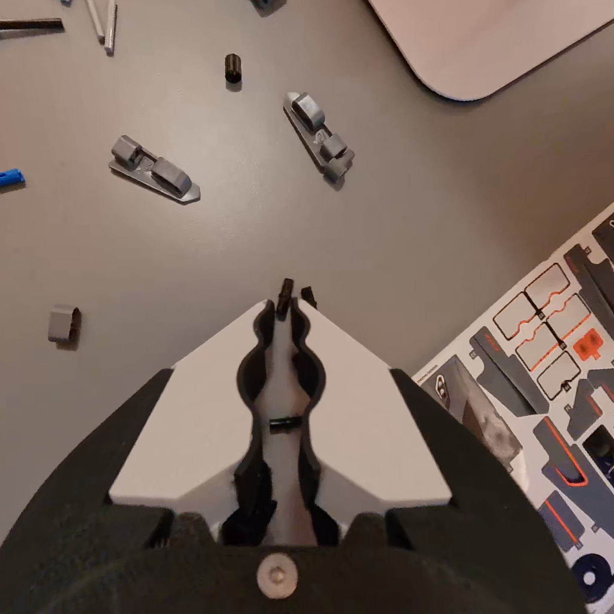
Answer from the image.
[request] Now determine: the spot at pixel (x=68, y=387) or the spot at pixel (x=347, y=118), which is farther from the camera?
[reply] spot at pixel (x=347, y=118)
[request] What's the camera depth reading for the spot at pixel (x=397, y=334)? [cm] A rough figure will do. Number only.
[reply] 17
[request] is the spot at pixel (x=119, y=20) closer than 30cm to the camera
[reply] Yep
